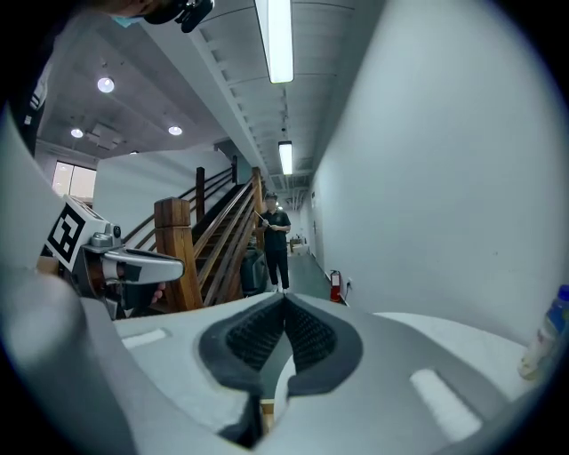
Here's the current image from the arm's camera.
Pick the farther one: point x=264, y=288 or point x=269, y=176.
point x=269, y=176
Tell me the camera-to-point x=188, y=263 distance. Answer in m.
0.69 meters
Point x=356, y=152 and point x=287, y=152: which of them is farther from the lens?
point x=287, y=152
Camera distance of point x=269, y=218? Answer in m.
2.19 meters
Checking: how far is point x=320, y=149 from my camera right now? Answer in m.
2.20 meters
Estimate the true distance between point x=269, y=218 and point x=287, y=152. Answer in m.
1.13 meters
